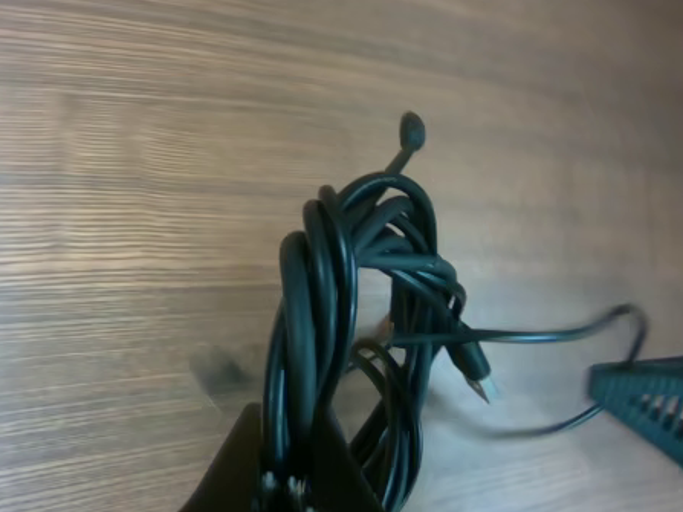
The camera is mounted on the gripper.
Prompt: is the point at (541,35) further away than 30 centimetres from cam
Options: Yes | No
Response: Yes

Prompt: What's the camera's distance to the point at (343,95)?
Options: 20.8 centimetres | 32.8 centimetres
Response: 32.8 centimetres

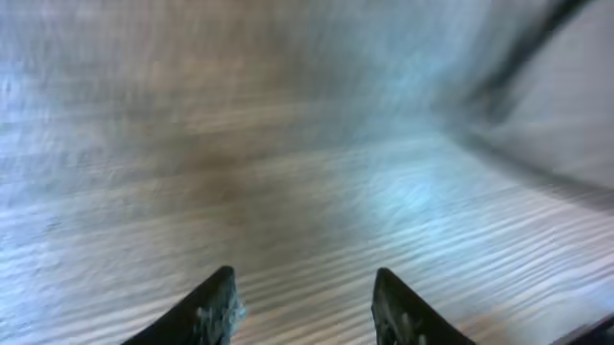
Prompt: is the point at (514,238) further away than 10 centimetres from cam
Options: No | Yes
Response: Yes

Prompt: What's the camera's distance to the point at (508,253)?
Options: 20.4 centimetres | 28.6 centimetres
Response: 20.4 centimetres

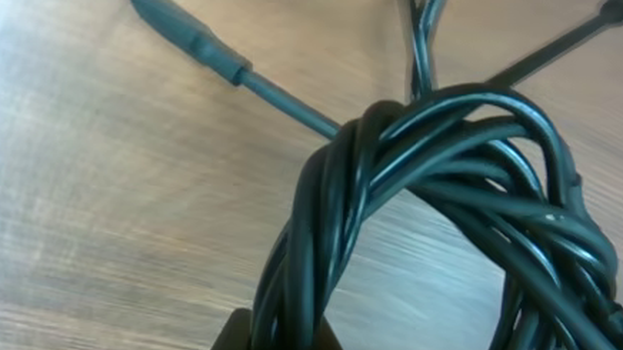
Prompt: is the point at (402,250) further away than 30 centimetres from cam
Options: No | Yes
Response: No

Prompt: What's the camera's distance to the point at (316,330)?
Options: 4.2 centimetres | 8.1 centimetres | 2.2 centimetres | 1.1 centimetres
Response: 8.1 centimetres

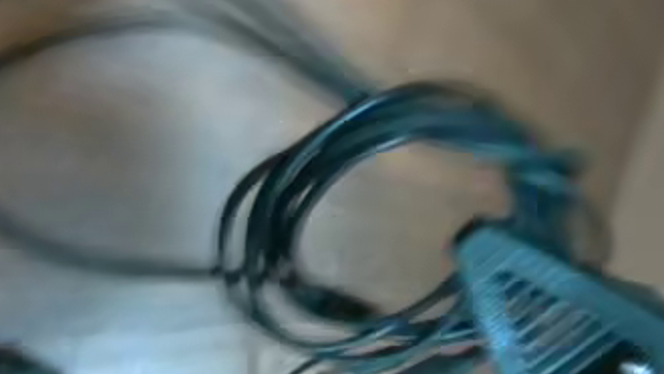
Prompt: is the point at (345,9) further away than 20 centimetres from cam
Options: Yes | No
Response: Yes

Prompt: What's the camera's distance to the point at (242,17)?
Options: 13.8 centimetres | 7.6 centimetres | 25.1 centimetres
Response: 25.1 centimetres

